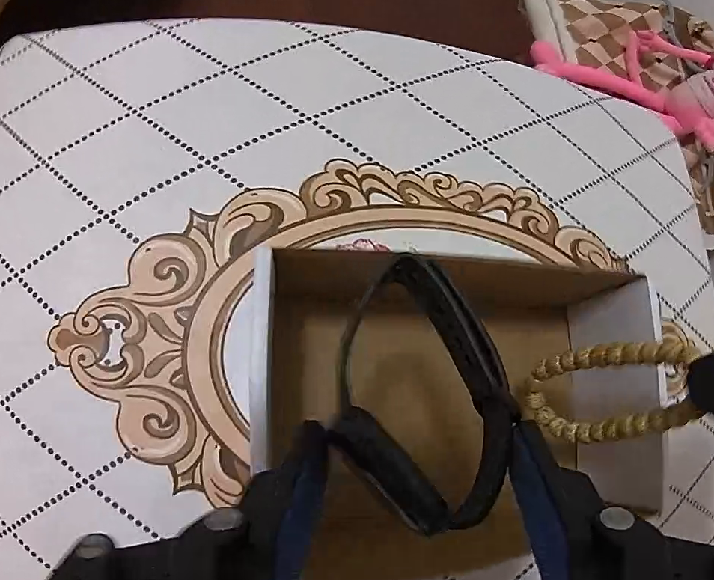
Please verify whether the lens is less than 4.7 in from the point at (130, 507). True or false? false
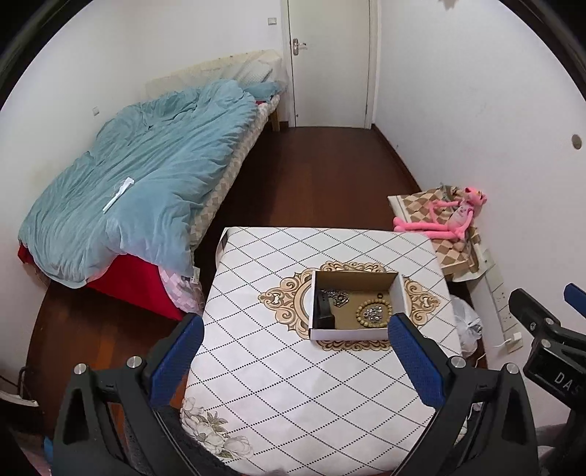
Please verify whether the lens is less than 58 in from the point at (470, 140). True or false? true
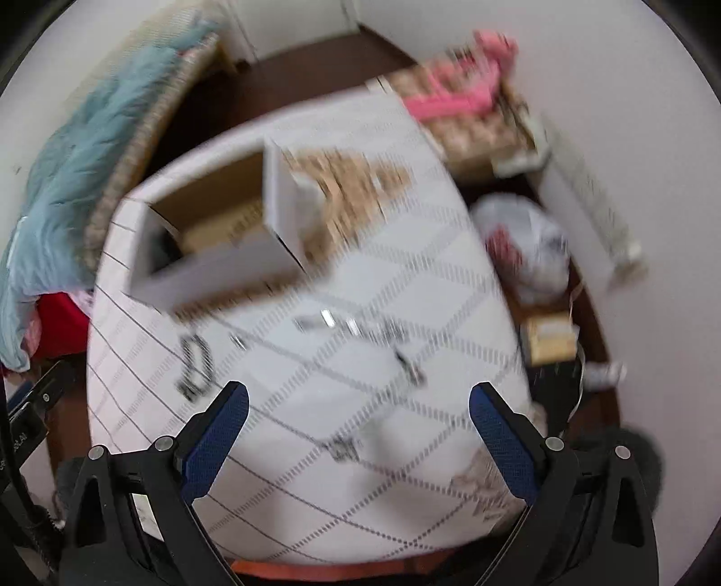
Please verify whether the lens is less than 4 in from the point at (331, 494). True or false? false
